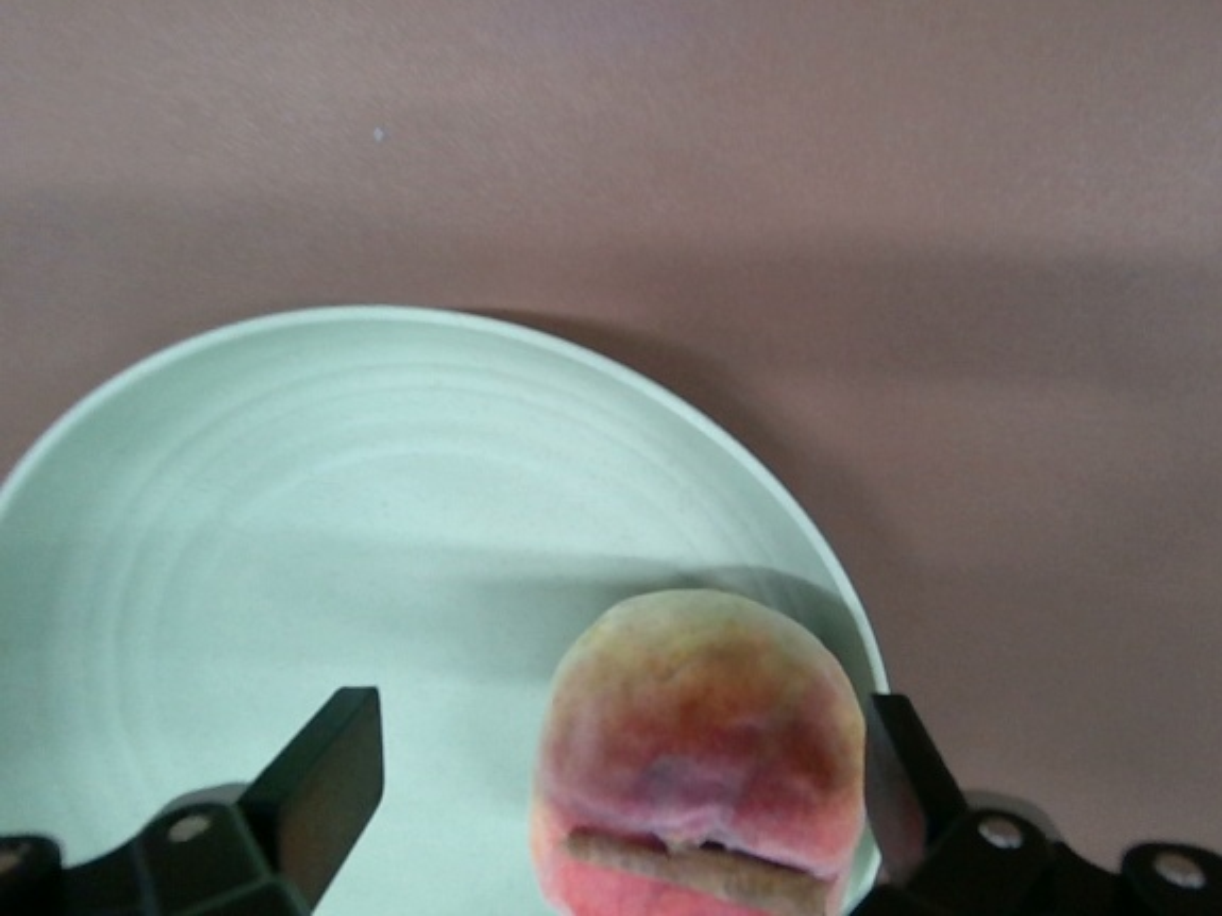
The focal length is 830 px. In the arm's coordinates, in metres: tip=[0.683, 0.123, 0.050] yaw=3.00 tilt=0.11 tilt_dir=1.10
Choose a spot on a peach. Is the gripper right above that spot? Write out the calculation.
Peach: pixel (702, 768)
Spot straight below the gripper: (631, 708)
Offset right in the picture ~ 0.015 m
Offset up in the picture ~ -0.003 m
Picture right, in the arm's axes = (cos(yaw), sin(yaw)) = (cos(3.00), sin(3.00)) = (-0.990, 0.141)
Picture up, in the arm's axes = (-sin(yaw), cos(yaw)) = (-0.141, -0.990)
Move = offset right * picture right + offset up * picture up = 0.015 * (-0.990, 0.141) + (-0.003) * (-0.141, -0.990) = (-0.014, 0.005) m
Goal = tip + move = (0.683, 0.123) + (-0.014, 0.005) = (0.669, 0.128) m
Length of the move = sqrt((-0.014)**2 + 0.005**2) = 0.015 m
Lined up (within 0.02 m)? 0.015 < 0.02, so yes
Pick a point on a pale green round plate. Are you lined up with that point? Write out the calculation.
Pale green round plate: pixel (394, 500)
Spot straight below the gripper: (631, 708)
Offset right in the picture ~ -0.062 m
Offset up in the picture ~ 0.027 m
Picture right, in the arm's axes = (cos(yaw), sin(yaw)) = (cos(3.00), sin(3.00)) = (-0.990, 0.141)
Picture up, in the arm's axes = (-sin(yaw), cos(yaw)) = (-0.141, -0.990)
Move = offset right * picture right + offset up * picture up = -0.062 * (-0.990, 0.141) + 0.027 * (-0.141, -0.990) = (0.058, -0.035) m
Goal = tip + move = (0.683, 0.123) + (0.058, -0.035) = (0.741, 0.088) m
Length of the move = sqrt(0.058**2 + (-0.035)**2) = 0.068 m
Lined up (within 0.02 m)? 0.068 >= 0.02, so no
